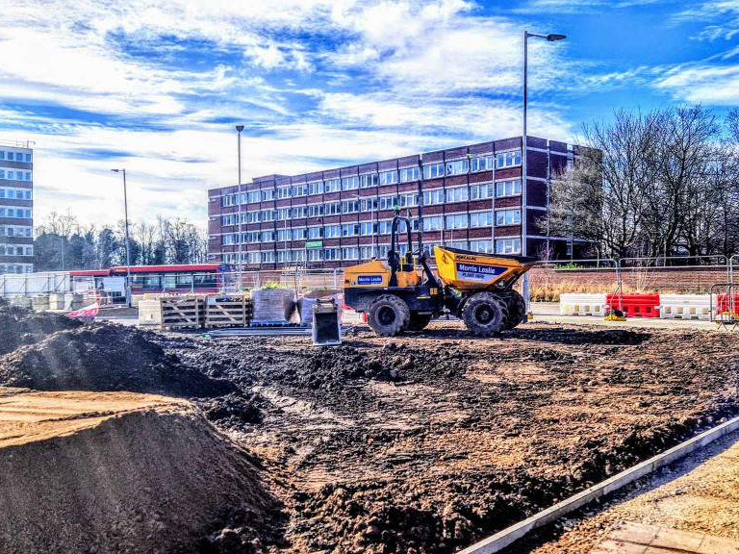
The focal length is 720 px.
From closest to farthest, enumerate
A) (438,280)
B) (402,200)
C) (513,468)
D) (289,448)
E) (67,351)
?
1. (513,468)
2. (289,448)
3. (67,351)
4. (438,280)
5. (402,200)

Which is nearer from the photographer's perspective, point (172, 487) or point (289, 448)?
point (172, 487)

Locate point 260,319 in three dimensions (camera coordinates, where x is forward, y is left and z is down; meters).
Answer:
(23.65, 3.53, 1.39)

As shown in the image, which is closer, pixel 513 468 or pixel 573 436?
pixel 513 468

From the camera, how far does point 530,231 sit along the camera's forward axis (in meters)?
56.3

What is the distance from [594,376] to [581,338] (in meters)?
5.57

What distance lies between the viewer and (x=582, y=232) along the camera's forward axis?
148ft

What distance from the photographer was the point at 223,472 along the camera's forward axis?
558 cm

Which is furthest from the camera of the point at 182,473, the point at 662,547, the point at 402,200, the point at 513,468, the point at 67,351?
the point at 402,200

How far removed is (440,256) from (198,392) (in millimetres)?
8883

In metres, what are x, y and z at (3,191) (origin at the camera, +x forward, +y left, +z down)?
(80.50, 39.47, -9.17)

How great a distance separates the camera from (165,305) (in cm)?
2395

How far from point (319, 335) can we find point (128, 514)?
12295mm

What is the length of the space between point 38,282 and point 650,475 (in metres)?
56.2

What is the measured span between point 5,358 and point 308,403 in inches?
174

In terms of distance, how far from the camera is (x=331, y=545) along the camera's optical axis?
15.6ft

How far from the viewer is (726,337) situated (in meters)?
16.6

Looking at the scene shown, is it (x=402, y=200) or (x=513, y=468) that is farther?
(x=402, y=200)

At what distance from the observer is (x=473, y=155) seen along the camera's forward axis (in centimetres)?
6180

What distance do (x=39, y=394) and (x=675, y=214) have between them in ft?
138

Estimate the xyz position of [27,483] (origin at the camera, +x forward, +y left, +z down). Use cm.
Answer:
(450, 208, 126)

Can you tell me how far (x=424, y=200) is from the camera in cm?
6723

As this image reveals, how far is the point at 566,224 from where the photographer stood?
46024 millimetres
